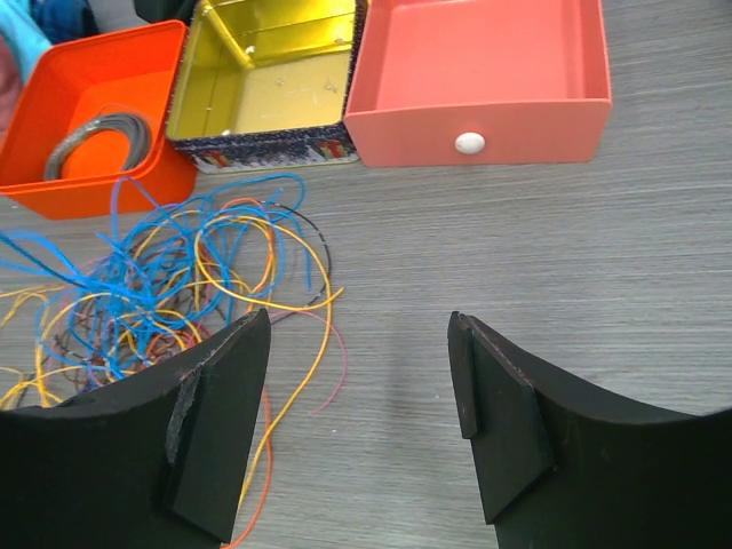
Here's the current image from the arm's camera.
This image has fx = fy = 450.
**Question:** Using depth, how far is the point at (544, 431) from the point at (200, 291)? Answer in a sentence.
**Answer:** The segment joining the point at (544, 431) and the point at (200, 291) has a length of 0.351 m.

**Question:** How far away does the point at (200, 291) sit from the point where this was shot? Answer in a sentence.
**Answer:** The estimated depth of the point at (200, 291) from the camera is 0.381 m.

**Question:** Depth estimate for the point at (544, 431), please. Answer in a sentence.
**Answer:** As far as I can tell, the point at (544, 431) is 0.076 m from the camera.

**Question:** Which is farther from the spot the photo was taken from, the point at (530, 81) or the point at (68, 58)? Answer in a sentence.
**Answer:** Out of the point at (530, 81) and the point at (68, 58), the one further from the camera is the point at (68, 58).

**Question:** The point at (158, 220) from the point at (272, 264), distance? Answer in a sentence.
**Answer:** In the real scene, the point at (158, 220) and the point at (272, 264) are separated by 0.137 m, point to point.

